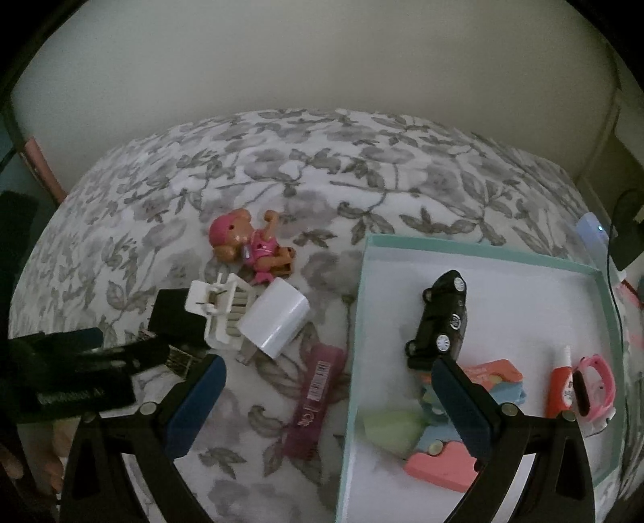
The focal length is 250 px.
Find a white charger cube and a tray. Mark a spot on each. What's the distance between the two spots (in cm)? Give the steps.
White charger cube: pixel (273, 320), depth: about 14.1 cm
Tray: pixel (531, 305), depth: about 16.8 cm
Offset in the image plane: about 21.6 cm
Depth offset = 16.8 - 14.1 = 2.7 cm
Distance = sqrt(offset in the image plane^2 + depth offset^2) = sqrt(21.6^2 + 2.7^2) = 21.8 cm
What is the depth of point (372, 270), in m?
0.194
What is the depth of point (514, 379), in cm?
11.6
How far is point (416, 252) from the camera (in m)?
0.185
